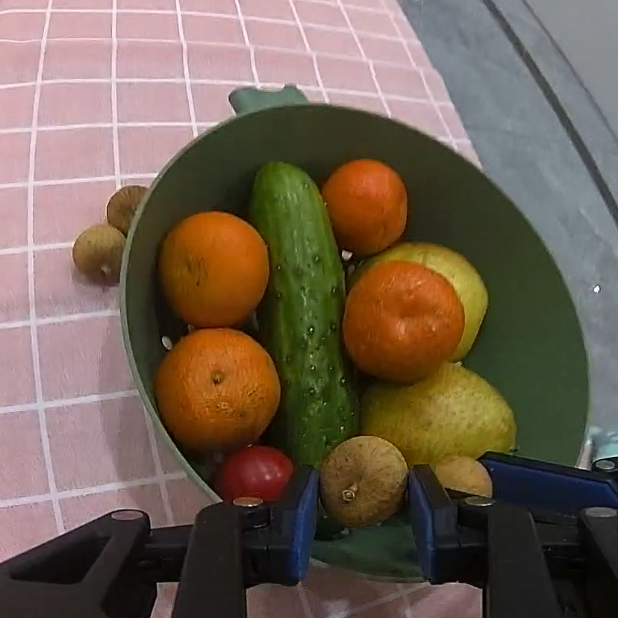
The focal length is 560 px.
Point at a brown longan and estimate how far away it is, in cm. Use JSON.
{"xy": [365, 480], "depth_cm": 14.6}
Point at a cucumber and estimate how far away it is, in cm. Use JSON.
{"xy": [304, 312], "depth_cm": 21.2}
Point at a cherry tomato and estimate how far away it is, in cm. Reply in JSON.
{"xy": [255, 472], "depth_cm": 19.1}
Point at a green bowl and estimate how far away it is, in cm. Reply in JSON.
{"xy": [516, 267], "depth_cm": 26.4}
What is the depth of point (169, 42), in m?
0.306
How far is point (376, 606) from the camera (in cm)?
23.3
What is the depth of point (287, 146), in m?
0.227
